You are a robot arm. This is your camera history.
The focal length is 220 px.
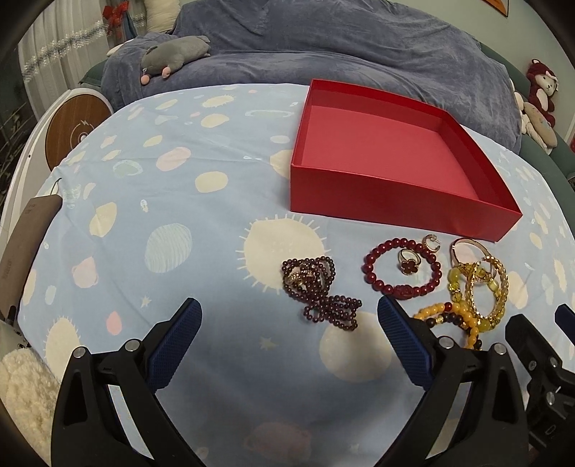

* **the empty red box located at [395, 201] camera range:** 15.4cm
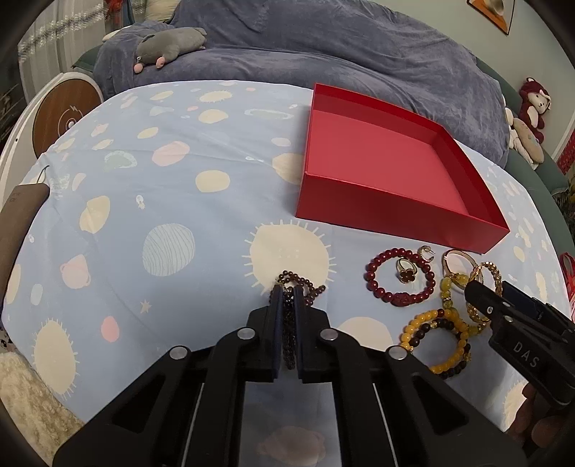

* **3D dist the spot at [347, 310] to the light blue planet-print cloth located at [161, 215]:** 16.7cm
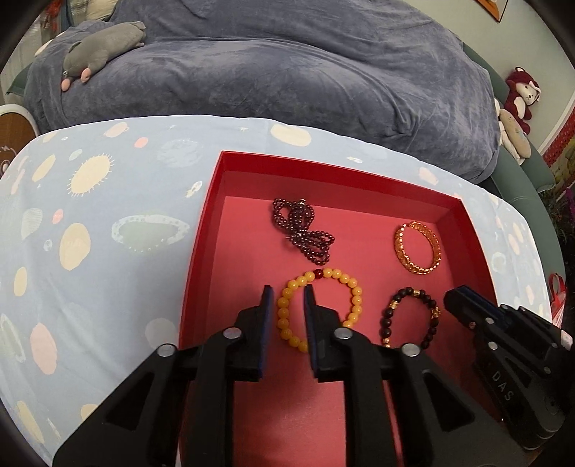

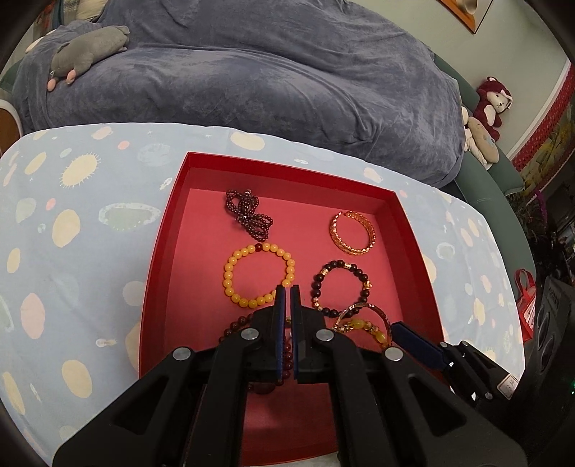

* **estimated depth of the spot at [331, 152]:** 34.0cm
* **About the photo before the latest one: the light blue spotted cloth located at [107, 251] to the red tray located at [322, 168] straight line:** 18.5cm
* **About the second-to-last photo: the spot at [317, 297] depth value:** 15.3cm
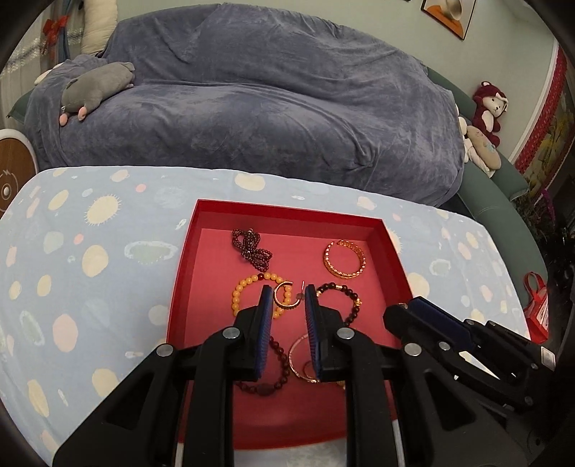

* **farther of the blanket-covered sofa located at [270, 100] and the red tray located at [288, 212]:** the blanket-covered sofa
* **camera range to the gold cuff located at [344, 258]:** 28.5cm
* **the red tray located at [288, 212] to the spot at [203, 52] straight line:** 109.8cm
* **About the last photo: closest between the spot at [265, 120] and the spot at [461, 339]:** the spot at [461, 339]
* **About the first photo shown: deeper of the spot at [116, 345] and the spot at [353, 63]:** the spot at [353, 63]
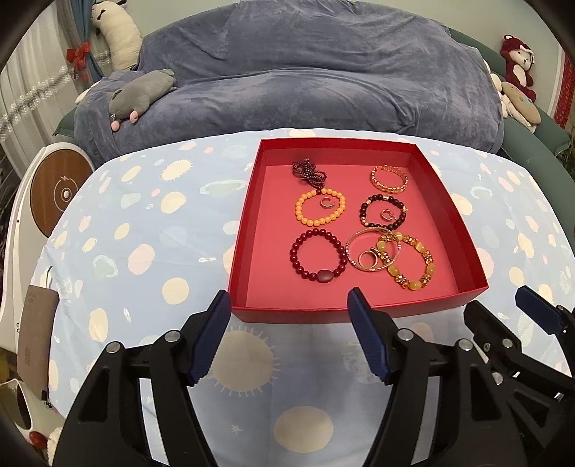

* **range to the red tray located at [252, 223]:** 24.2cm
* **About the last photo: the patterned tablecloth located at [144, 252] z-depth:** 25.0cm
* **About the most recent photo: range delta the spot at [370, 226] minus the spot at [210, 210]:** -4.0cm
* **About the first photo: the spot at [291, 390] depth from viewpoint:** 10.6cm
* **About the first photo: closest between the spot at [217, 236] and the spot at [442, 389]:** the spot at [442, 389]
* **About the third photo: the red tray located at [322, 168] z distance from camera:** 15.8cm
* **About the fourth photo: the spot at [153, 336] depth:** 11.4cm
